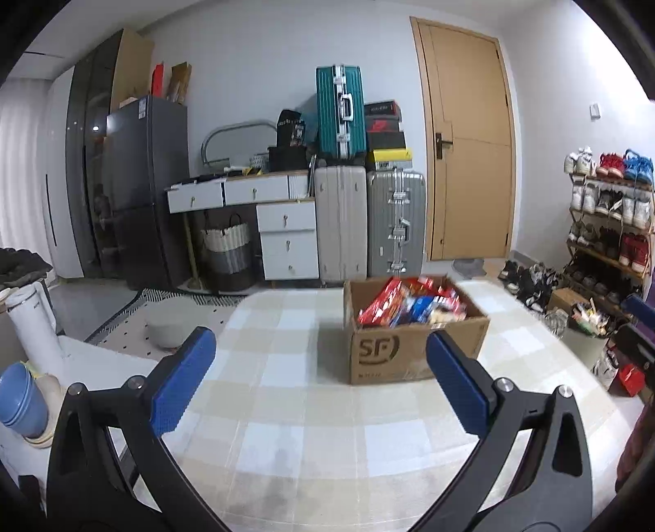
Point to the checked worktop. (286, 409)
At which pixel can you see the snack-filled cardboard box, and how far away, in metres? (413, 327), 0.3 m
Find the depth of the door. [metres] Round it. ~1.8 m
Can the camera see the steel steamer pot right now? no
